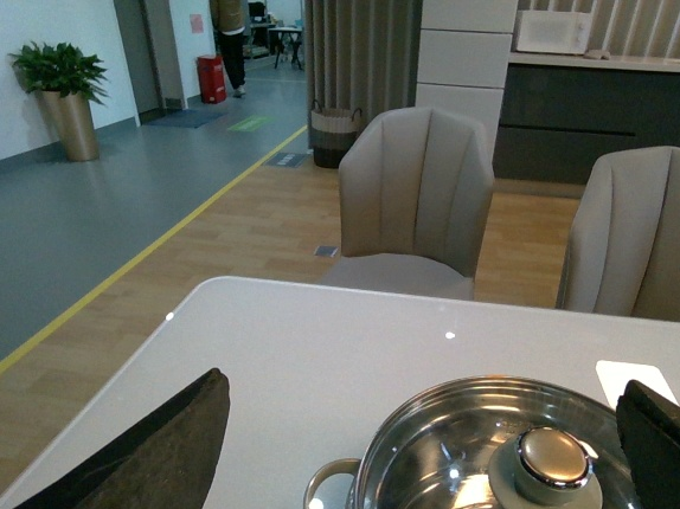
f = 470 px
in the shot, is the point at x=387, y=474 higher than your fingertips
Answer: No.
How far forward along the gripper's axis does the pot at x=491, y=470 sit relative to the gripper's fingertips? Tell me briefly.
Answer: 13 cm ahead.
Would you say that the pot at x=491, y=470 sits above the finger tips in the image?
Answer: No.
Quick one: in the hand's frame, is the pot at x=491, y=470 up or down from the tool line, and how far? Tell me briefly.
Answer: Looks like 19 cm down.
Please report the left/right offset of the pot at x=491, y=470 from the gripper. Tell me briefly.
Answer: About 7 cm right.
